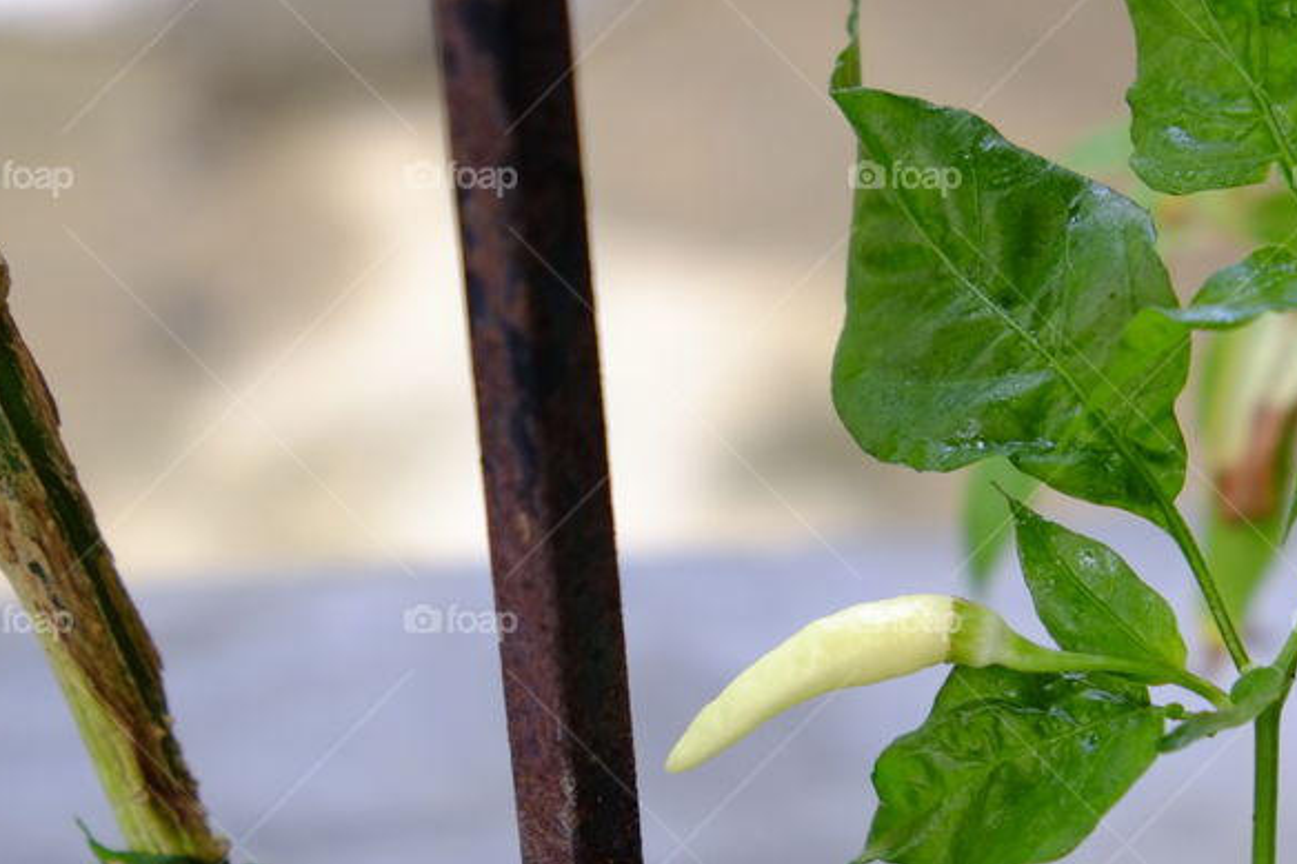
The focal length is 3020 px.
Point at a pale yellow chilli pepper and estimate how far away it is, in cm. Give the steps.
Position in the image: (856, 662)
Edge pixels: (669, 751), (1078, 658)
Size in the image = sqrt((1078 - 669)**2 + (751 - 658)**2) = 419 px
Actual size ~ 4.6 cm
Distance = focal length * actual size / size in the image = 3020 * 4.6 / 419 = 33.2 cm
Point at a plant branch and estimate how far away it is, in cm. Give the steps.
Position in the image: (1207, 587)
Edge pixels: (1167, 503), (1244, 667)
Size in the image = sqrt((1244 - 1167)**2 + (667 - 503)**2) = 181 px
Actual size ~ 2.0 cm
Distance = focal length * actual size / size in the image = 3020 * 2.0 / 181 = 33.4 cm
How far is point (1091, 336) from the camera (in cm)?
34.0
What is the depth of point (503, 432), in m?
0.326
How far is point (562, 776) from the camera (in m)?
0.348
